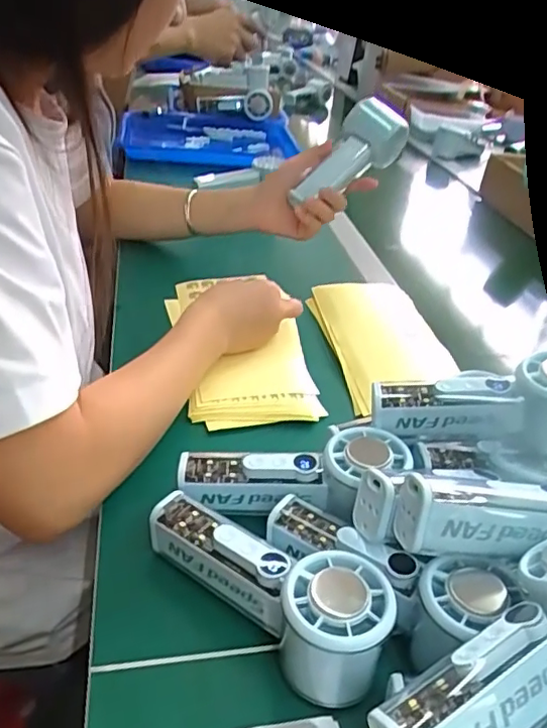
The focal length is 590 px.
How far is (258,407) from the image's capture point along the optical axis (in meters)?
0.496

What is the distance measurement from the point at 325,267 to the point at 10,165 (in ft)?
1.946

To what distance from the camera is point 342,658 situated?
12.08 inches

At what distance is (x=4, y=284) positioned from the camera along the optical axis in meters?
0.329

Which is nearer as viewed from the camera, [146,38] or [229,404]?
[146,38]

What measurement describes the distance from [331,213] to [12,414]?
43.4 cm

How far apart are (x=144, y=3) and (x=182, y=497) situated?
328 millimetres

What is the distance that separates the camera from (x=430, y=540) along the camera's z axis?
307mm

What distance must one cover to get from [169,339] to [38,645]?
0.970 feet

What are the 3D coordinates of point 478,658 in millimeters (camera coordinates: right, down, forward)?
(90, 129, 257)

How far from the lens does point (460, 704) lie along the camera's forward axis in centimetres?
24.3

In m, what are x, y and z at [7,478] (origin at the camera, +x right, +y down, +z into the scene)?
(-0.147, 0.063, 0.324)

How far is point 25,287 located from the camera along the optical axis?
341 mm

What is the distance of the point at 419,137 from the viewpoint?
1.351 metres

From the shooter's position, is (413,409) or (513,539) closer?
(513,539)

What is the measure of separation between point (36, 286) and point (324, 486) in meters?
0.219

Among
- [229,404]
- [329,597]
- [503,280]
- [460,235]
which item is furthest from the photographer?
[460,235]

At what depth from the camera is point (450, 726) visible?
0.781 feet

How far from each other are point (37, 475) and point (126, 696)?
0.425 ft

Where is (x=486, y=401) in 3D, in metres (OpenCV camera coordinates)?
(0.145, 0.026, 0.397)

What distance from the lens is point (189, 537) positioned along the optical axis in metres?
0.351

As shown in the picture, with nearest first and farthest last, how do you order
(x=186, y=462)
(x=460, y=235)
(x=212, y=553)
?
(x=212, y=553) → (x=186, y=462) → (x=460, y=235)

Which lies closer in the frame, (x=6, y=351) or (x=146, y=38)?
(x=6, y=351)
